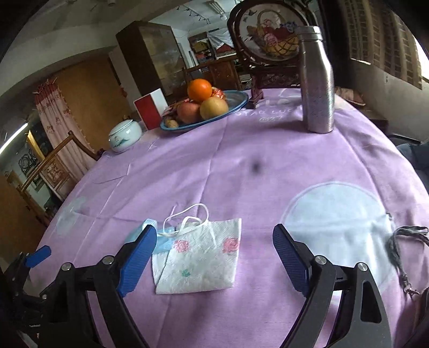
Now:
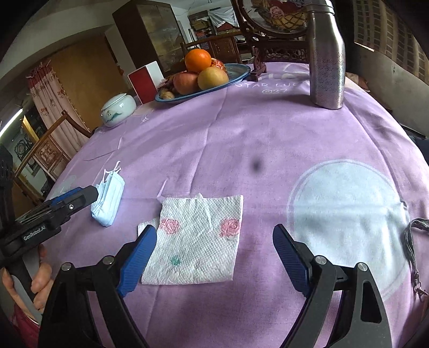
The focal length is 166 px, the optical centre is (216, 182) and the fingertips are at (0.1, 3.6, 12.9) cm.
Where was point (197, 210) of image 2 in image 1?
[203, 232]
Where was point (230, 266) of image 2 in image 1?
[232, 276]
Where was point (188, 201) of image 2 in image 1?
[195, 225]
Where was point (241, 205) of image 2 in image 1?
[239, 227]
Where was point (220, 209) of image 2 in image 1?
[223, 230]
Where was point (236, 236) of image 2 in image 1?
[235, 251]
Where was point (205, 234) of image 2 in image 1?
[211, 251]
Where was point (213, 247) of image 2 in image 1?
[217, 261]
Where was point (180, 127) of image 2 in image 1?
[185, 156]
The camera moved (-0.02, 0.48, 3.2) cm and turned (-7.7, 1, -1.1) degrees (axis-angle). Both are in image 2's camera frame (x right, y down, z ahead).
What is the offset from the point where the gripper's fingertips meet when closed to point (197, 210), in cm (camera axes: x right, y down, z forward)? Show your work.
In image 1: (203, 232)
Lens distortion: small
Without the rotation = (203, 232) rotated by (7.7, -1, 1.1) degrees = (200, 208)
Disparity in x = 200 - 197 = 3 px, too small to triangulate
Depth: about 15.4 cm
Right of the camera = (x - centre x) * depth / focal length = (197 - 216) * 15.4 / 166 = -1.8 cm
Down from the camera = (y - centre y) * depth / focal length = (210 - 182) * 15.4 / 166 = 2.6 cm
From the fingertips = (right, down, depth) - fingertips = (-1.8, 2.6, 15.4) - (0.1, 3.6, 12.9) = (-1.9, -1.0, 2.5) cm
If I closed now, would that point be between the fingertips? no
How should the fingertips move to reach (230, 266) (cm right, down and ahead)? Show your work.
In image 1: (232, 276)
Lens distortion: too large to triangulate
Depth: about 11.1 cm
Right of the camera: about 1.1 cm
Down from the camera: about 6.2 cm
From the fingertips = (right, down, depth) - fingertips = (1.1, 6.2, 11.1) - (0.1, 3.6, 12.9) = (1.0, 2.6, -1.8) cm
If I closed now, would that point be between the fingertips? no
